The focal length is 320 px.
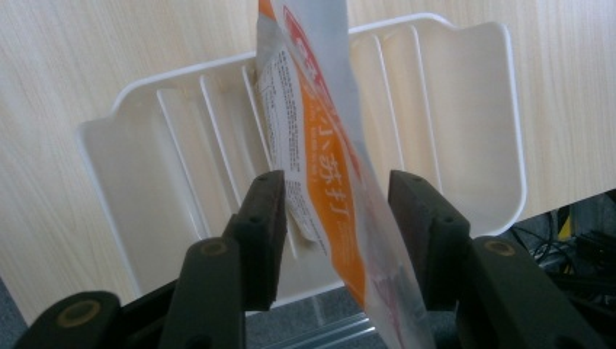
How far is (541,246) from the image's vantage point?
40.97 inches

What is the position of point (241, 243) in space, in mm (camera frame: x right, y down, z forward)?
(-15, 16, 74)

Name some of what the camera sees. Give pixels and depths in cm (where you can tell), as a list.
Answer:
- packet [320,146]
- tray [449,109]: 22.3 cm

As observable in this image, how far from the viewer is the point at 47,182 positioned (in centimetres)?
23.6

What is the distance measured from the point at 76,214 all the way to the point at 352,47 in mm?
249

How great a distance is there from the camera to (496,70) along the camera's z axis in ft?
0.604

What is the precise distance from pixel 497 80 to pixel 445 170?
0.252 feet

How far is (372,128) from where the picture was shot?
263 millimetres

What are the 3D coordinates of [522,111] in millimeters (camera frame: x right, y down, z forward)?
(198, -58, 289)

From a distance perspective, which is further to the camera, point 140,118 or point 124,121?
point 140,118

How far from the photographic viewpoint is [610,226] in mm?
1067

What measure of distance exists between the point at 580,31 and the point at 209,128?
337 millimetres

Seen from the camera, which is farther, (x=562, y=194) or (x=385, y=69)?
(x=562, y=194)

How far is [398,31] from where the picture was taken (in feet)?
0.712

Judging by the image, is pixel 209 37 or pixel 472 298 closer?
pixel 472 298

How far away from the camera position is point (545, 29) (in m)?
0.277

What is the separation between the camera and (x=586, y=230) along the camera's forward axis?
1.057 meters

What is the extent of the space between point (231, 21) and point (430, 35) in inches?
5.65
